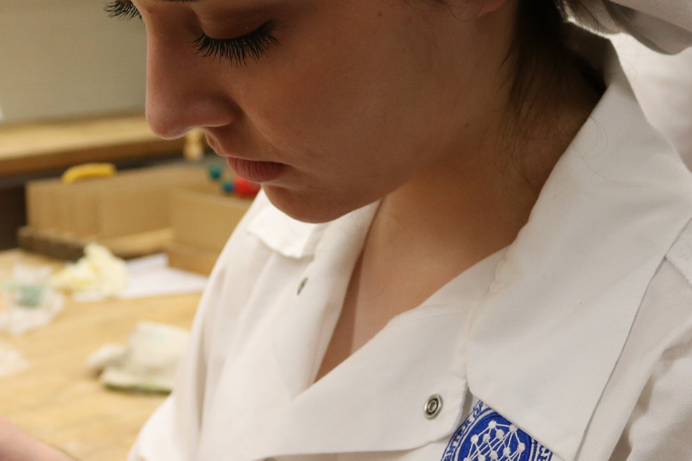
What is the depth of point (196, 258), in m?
3.006
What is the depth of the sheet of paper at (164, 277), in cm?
295.5
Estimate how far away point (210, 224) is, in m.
2.945
